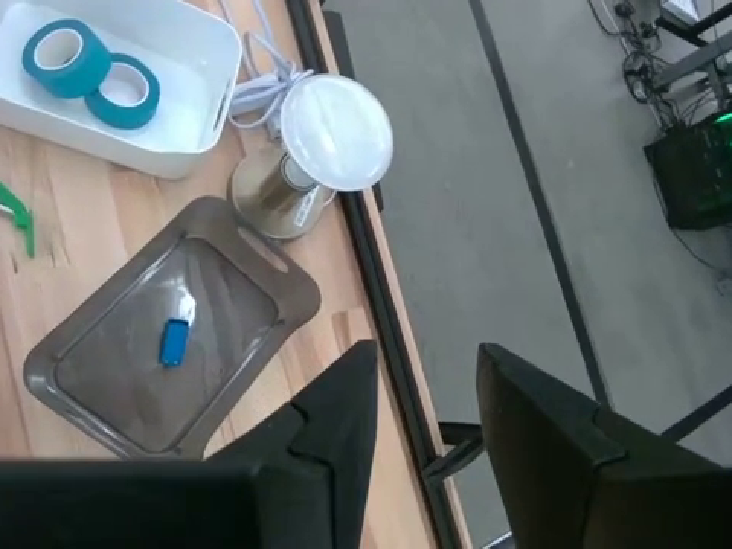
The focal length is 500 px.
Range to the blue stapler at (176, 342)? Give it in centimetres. I'd say 42.8 cm.
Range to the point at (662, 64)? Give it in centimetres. I'd say 288.4 cm.
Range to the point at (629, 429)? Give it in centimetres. I'd say 6.6 cm.
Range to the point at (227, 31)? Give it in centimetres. I'd say 45.0 cm.
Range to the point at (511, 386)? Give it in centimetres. I'd say 8.3 cm.
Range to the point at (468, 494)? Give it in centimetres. I'd say 160.9 cm.
